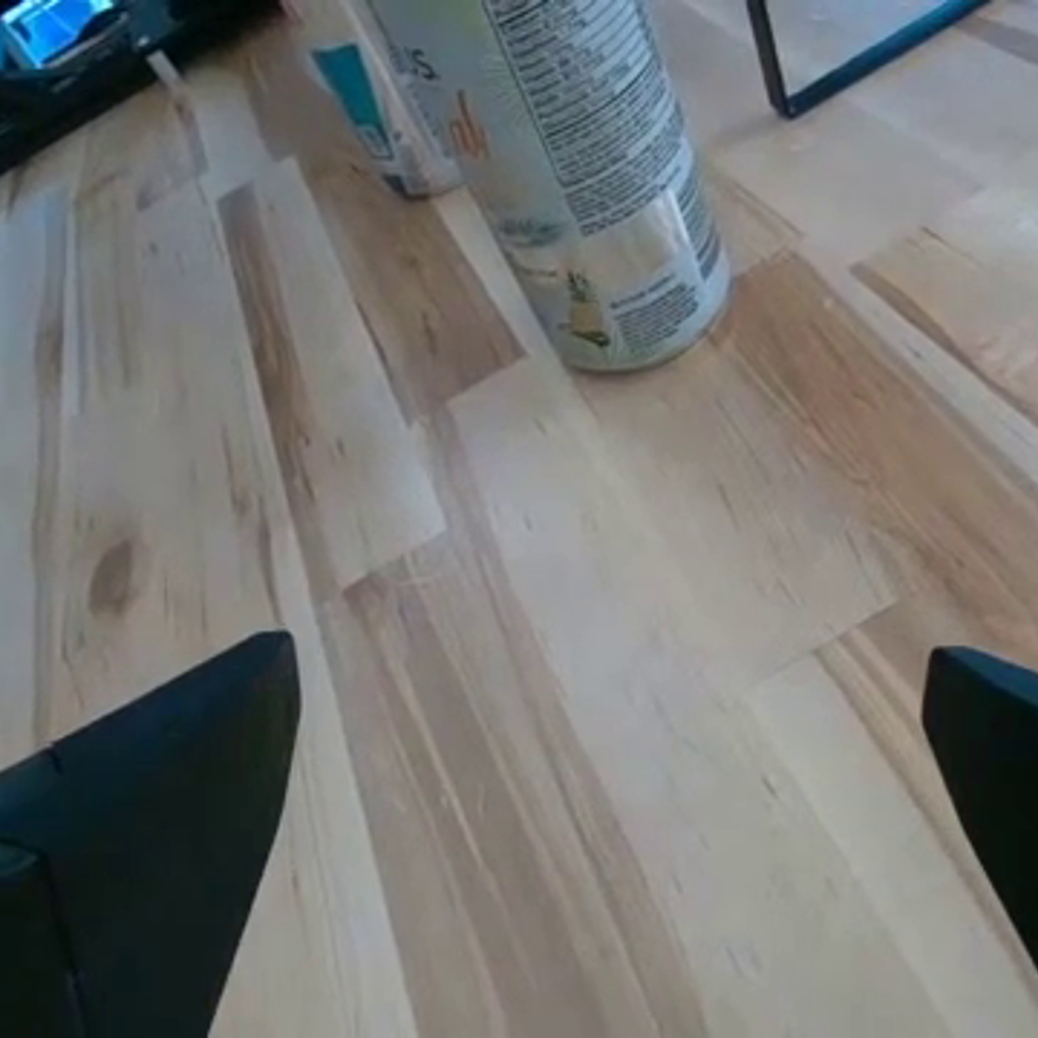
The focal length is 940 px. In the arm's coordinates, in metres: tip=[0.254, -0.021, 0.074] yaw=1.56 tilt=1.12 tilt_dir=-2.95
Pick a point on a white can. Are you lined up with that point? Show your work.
White can: pixel (537, 76)
Going straight down, the gripper lands at: (784, 912)
Offset right in the picture: about -0.009 m
Offset up in the picture: about 0.146 m
Picture right, in the arm's axes = (cos(yaw), sin(yaw)) = (cos(1.56), sin(1.56)) = (0.011, 1.000)
Picture up, in the arm's axes = (-sin(yaw), cos(yaw)) = (-1.000, 0.011)
Move = offset right * picture right + offset up * picture up = -0.009 * (0.011, 1.000) + 0.146 * (-1.000, 0.011) = (-0.146, -0.007) m
Target = tip + move = (0.254, -0.021) + (-0.146, -0.007) = (0.108, -0.028) m
Distance to move = sqrt((-0.146)^2 + (-0.007)^2) = 0.146 m
Lined up (within 0.02 m)? 0.146 >= 0.02, so no
